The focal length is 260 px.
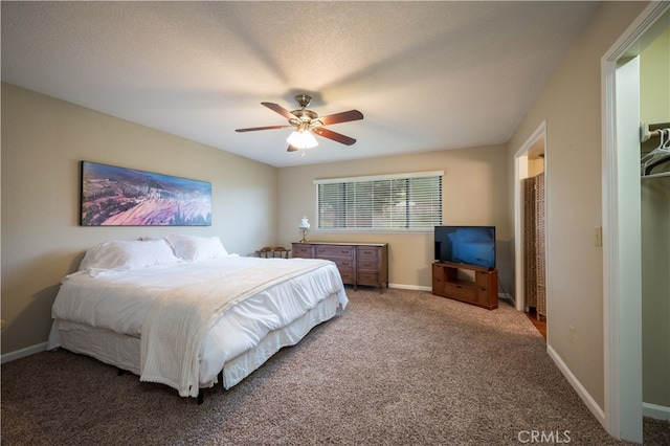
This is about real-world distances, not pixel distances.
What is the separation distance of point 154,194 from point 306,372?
2.93 meters

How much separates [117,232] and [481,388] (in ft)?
12.8

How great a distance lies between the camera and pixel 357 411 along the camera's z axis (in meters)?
1.63

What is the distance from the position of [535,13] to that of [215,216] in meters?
4.30

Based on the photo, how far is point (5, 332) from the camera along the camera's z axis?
7.34 feet

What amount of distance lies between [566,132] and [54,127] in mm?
4511

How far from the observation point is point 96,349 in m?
2.20

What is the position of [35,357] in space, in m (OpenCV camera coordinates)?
(-2.70, 1.21, 2.32)

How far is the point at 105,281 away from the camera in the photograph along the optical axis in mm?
2223

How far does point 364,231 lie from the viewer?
199 inches

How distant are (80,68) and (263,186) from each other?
3.31 m

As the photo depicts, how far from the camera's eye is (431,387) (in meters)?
1.86

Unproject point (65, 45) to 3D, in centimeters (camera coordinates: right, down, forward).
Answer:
(-188, -124, 180)

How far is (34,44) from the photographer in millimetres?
1791

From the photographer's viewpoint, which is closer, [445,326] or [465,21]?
[465,21]

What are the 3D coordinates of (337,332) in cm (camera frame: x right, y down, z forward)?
(3, 121, 285)

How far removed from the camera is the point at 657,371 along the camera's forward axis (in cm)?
153

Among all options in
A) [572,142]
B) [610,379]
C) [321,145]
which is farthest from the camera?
[321,145]

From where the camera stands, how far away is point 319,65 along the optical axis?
79.4 inches

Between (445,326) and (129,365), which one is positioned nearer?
(129,365)

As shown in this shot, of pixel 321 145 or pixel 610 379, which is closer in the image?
pixel 610 379

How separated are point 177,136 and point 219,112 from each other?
122cm

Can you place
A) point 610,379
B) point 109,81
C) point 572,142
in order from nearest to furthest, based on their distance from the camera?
point 610,379, point 572,142, point 109,81
